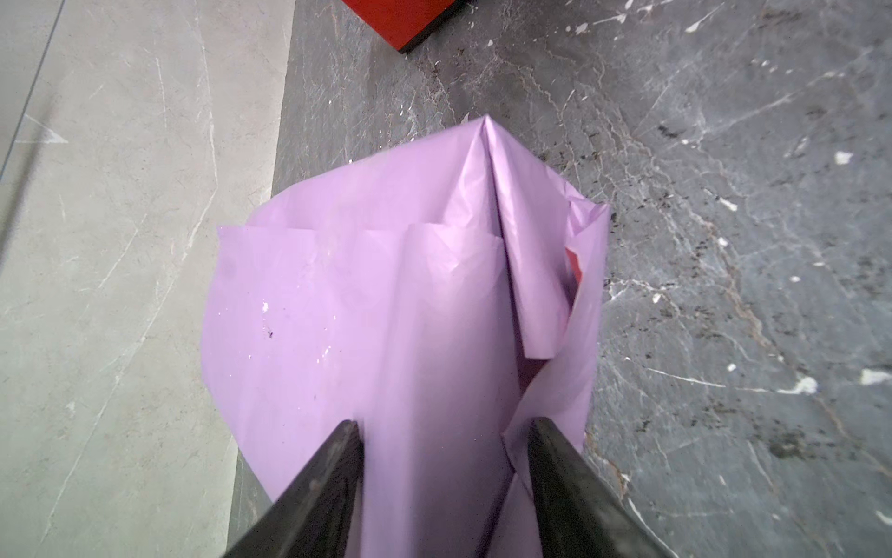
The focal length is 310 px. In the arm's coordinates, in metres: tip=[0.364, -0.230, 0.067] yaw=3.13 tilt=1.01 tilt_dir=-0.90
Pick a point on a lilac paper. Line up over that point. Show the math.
Lilac paper: at (364, 320)
Where the gripper would land: (442, 445)
Offset right in the picture: about -0.020 m
Offset up in the picture: about 0.035 m
Picture right, in the arm's axes = (cos(yaw), sin(yaw)) = (cos(3.13), sin(3.13)) = (-1.000, 0.012)
Picture up, in the arm's axes = (-sin(yaw), cos(yaw)) = (-0.012, -1.000)
Move = offset right * picture right + offset up * picture up = -0.020 * (-1.000, 0.012) + 0.035 * (-0.012, -1.000) = (0.020, -0.035) m
New position = tip + move = (0.364, -0.230) + (0.020, -0.035) = (0.384, -0.265) m
Distance to move = sqrt(0.020^2 + (-0.035)^2) = 0.040 m
Already lined up (within 0.02 m)? 0.040 >= 0.02, so no
